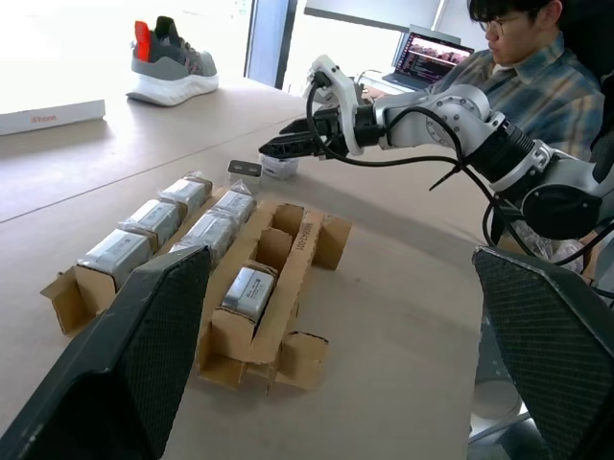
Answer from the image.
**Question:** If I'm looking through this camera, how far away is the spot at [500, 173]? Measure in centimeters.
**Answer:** 37.4 centimeters

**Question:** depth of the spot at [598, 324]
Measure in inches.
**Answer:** 2.5 inches

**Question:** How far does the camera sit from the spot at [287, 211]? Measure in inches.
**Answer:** 13.1 inches

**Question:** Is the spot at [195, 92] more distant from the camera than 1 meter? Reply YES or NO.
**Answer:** NO

